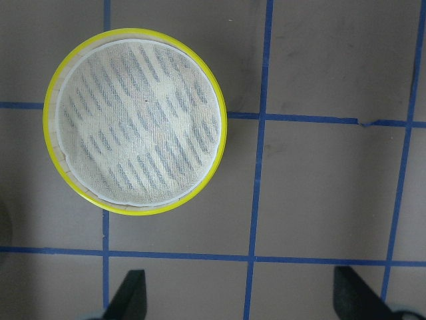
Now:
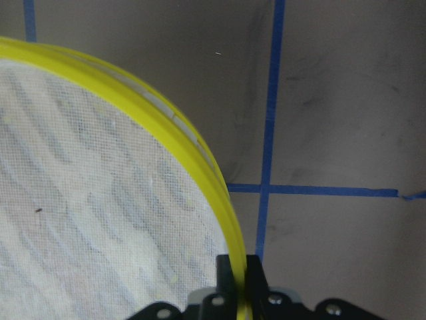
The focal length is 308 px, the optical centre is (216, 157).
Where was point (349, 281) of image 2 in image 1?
[326, 190]
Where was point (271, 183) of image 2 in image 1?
[266, 112]
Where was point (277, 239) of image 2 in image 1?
[271, 155]
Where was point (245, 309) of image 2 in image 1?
moved
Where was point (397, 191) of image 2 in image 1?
[356, 119]
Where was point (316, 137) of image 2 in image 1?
[297, 79]
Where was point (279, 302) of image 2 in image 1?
on the gripper
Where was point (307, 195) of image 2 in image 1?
[292, 122]
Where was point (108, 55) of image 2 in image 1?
[157, 20]
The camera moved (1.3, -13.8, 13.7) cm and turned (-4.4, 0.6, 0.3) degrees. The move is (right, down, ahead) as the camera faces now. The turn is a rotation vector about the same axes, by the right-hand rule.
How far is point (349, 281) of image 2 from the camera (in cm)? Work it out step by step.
Same point in image 1: (326, 190)
Lens distortion: small
Corrected for the turn = (326, 190) rotated by (4.4, -0.6, -0.3) degrees = (322, 166)
Parallax in y = 166 - 281 = -115 px
Pixels from centre = 166 - 157 = 9 px
Depth = (focal length * move down - pixels from centre * move ahead) / parallax = (308 * (-13.8) - 9 * 13.7) / (-115) = (-4250.4 - 123.3) / (-115) = -4373.7 / (-115) = 38.0 cm
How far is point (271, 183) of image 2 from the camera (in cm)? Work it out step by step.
Same point in image 1: (266, 112)
Lens distortion: small
Corrected for the turn = (266, 112) rotated by (4.4, -0.6, -0.3) degrees = (263, 87)
Parallax in y = 87 - 183 = -96 px
Pixels from centre = 87 - 157 = -70 px
Depth = (focal length * move down - pixels from centre * move ahead) / parallax = (308 * (-13.8) - (-70) * 13.7) / (-96) = (-4250.4 - (-959)) / (-96) = -3291.4 / (-96) = 34.3 cm
